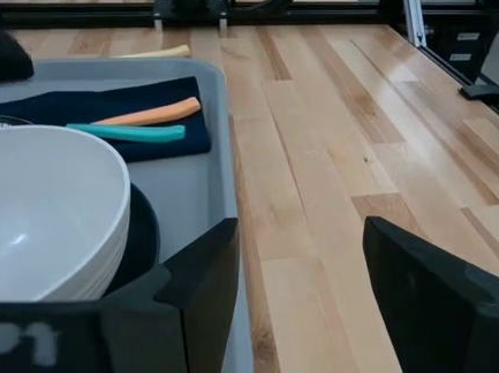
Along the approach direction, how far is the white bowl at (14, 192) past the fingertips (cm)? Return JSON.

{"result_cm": 12.5}

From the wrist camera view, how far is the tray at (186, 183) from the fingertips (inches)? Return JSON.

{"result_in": 9.1}

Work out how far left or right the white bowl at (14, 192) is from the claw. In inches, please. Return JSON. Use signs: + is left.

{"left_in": 7.0}

